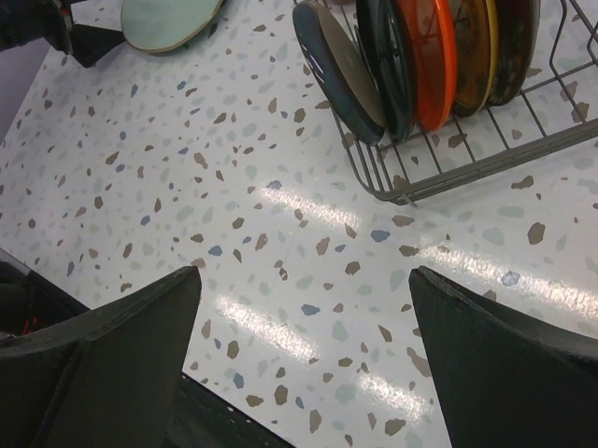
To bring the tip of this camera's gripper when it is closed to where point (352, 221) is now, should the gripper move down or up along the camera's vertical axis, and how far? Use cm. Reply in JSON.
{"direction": "up", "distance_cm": 2.6}

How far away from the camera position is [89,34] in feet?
1.779

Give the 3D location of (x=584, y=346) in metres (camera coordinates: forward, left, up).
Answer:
(0.066, -0.051, -0.021)

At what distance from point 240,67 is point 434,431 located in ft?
1.527

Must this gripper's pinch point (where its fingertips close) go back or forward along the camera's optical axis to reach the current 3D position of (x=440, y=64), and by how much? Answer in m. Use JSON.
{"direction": "forward", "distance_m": 0.119}

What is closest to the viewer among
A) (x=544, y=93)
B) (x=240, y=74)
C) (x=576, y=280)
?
(x=576, y=280)

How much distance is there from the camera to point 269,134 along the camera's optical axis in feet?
1.445

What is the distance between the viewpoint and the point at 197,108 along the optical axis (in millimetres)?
491

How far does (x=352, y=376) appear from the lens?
345 mm

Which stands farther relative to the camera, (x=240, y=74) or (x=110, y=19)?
(x=110, y=19)

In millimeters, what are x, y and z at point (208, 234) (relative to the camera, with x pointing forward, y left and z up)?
(439, 116, -6)

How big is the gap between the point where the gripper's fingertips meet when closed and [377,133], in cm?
20.7

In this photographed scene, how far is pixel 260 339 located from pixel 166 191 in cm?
23.0

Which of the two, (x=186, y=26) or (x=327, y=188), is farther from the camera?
(x=186, y=26)

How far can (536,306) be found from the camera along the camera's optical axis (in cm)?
30.6

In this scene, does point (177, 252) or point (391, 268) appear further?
point (177, 252)

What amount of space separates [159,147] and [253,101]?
0.149m

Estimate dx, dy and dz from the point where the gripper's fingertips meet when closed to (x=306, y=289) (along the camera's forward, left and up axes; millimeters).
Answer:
(231, -2, -44)

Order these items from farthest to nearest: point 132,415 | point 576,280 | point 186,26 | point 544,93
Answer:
point 186,26
point 544,93
point 576,280
point 132,415

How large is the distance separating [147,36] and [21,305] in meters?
0.421

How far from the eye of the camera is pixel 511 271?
0.319 m

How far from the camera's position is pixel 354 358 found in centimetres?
34.8

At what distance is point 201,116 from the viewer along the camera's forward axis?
0.486m

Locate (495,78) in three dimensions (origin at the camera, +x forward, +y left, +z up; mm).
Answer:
(289, -150, 120)

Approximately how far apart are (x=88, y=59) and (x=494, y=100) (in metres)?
0.552

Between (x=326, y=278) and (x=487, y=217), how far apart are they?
163 mm

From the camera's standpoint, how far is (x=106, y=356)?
81 mm
